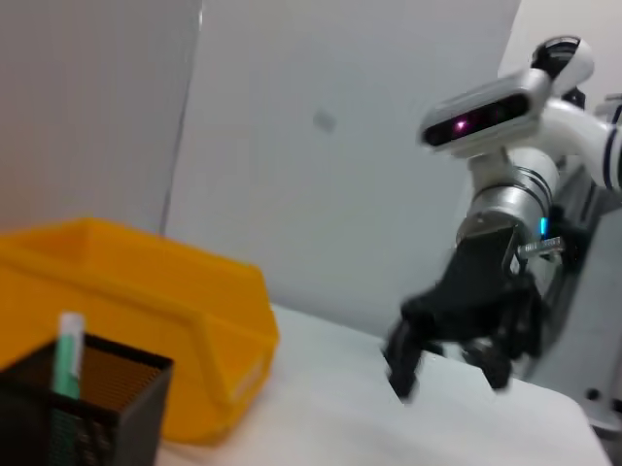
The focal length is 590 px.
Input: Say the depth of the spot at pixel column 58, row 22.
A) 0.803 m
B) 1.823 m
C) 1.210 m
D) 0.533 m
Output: D
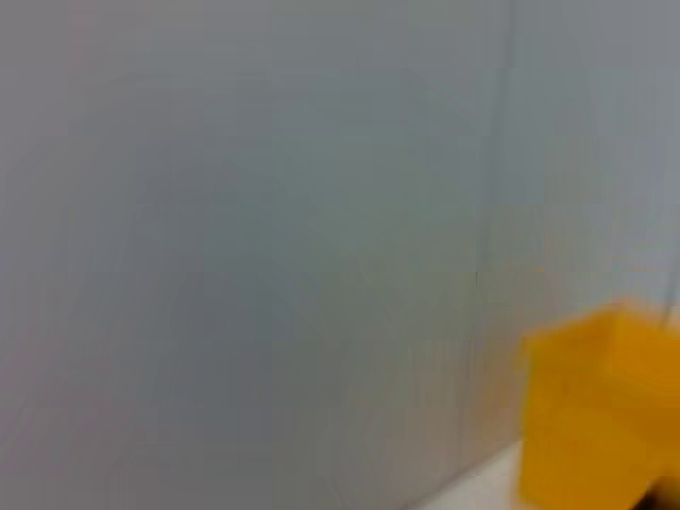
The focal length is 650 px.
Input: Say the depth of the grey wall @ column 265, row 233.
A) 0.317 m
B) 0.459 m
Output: A
